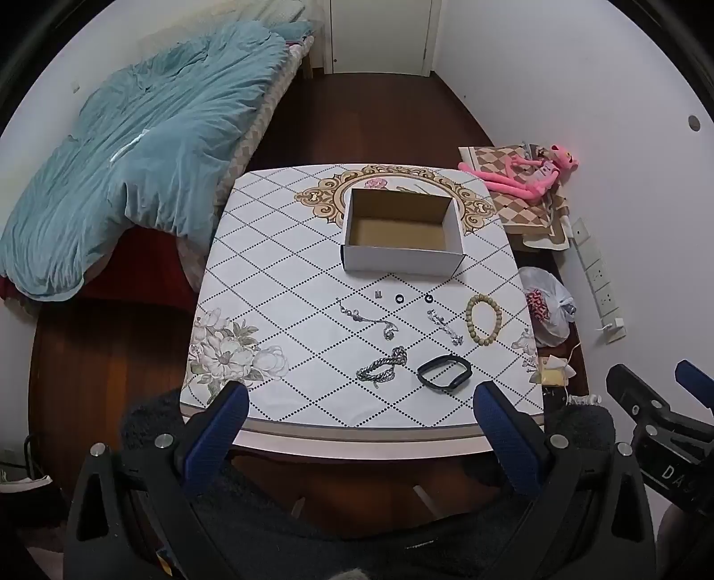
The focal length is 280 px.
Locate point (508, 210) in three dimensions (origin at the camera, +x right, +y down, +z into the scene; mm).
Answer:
(514, -320, 806)

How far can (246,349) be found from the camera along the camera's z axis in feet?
1.248

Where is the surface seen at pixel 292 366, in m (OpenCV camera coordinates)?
(-0.094, 0.090, 0.373)

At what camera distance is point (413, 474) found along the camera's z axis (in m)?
0.670

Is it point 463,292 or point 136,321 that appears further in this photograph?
point 136,321

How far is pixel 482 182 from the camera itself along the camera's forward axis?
53.9 centimetres

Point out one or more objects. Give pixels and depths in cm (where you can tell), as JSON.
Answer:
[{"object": "black wristband", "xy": [445, 374], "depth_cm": 37.1}, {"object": "teal duvet", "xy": [134, 156]}, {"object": "braided silver bracelet", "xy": [383, 369]}, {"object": "beige bead bracelet", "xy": [484, 321]}, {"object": "table", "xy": [277, 277], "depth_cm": 43.0}, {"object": "open empty cardboard box", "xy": [402, 263], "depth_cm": 40.8}]

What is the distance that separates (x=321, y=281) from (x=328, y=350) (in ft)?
0.368

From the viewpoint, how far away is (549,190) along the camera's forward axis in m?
0.793

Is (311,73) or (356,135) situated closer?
(356,135)

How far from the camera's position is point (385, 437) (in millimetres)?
336

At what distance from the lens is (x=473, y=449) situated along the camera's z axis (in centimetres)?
32.6

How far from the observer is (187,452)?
0.198 ft

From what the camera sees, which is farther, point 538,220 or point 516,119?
point 516,119

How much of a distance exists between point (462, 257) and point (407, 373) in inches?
7.30

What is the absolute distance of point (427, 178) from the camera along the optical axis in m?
0.533

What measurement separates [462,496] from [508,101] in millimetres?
1681

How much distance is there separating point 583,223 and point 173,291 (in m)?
1.275
